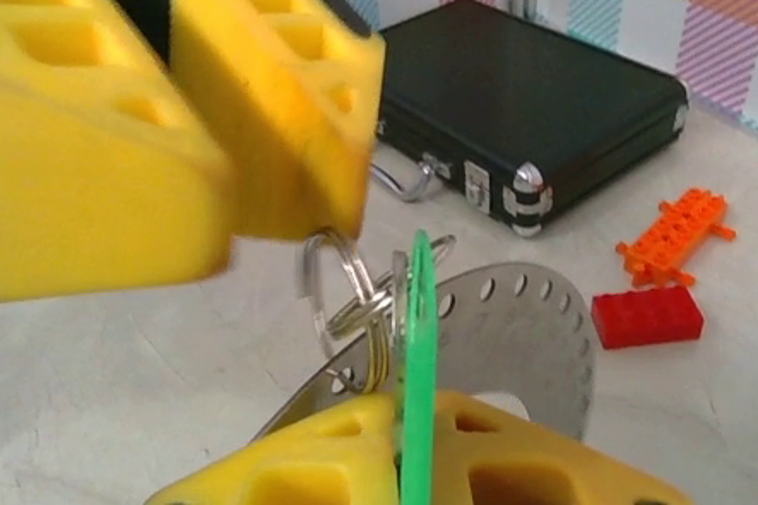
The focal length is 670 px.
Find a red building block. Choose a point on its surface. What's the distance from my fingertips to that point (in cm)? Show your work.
Where the fingertips would meet: at (410, 432), depth ≈ 9.3 cm
Red building block: at (659, 314), depth ≈ 43.3 cm
Ahead = object depth - fingertip depth = 43.3 - 9.3 = 34.0 cm
Right of the fingertips ≈ 16.7 cm
Down from the fingertips ≈ 5.3 cm
Distance = √(ahead² + right² + down²) = √(34.0² + 16.7² + 5.3²) = 38.2 cm
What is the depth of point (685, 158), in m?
0.597
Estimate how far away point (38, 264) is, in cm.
7.5
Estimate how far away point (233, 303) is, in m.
0.499
